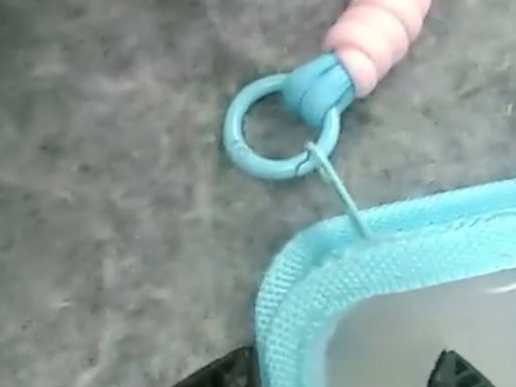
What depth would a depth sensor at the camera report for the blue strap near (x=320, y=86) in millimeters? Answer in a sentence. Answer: The camera is 125 mm from the blue strap near (x=320, y=86).
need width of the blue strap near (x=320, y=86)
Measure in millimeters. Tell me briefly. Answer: 14 mm, roughly.
